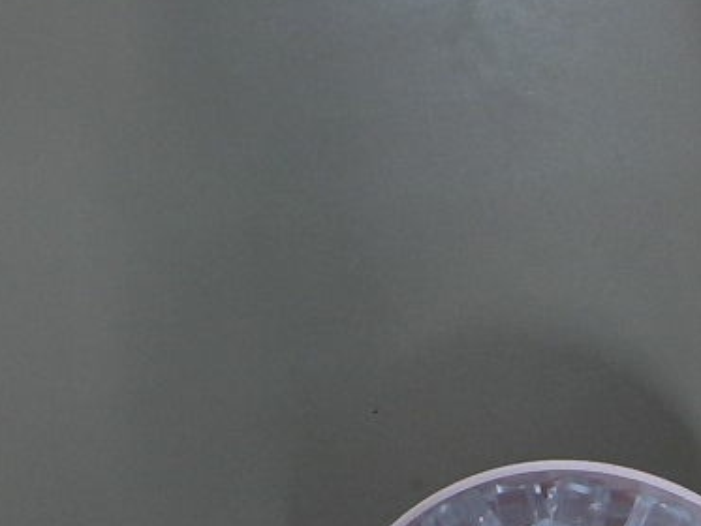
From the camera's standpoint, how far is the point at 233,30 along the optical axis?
457mm

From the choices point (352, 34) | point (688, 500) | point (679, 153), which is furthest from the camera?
point (352, 34)

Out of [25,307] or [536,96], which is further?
[25,307]

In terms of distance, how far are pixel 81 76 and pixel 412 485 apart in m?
0.275

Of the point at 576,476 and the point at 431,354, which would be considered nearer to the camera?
the point at 576,476

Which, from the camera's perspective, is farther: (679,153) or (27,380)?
(27,380)

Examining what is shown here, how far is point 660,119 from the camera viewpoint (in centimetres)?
42.0

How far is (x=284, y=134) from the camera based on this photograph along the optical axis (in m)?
0.449

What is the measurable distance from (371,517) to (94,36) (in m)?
0.290

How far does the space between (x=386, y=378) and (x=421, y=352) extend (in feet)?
0.072

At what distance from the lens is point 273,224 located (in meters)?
0.447

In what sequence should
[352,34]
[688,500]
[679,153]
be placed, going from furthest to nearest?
[352,34] > [679,153] > [688,500]

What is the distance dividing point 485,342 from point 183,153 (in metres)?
0.184

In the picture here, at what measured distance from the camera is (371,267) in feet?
1.436

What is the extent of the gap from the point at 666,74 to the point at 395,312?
17.9 cm

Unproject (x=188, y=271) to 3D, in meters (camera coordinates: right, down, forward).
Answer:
(-0.083, 0.004, 0.452)

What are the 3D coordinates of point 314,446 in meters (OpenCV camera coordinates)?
(-0.017, 0.090, 0.436)

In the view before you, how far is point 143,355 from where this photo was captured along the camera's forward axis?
0.453m

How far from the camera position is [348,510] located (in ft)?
1.416

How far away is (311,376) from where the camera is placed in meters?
0.439

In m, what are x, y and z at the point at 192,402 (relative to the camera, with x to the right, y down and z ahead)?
(-0.079, 0.070, 0.447)

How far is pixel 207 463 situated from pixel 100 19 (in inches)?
9.52

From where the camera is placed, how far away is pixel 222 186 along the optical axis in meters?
0.452
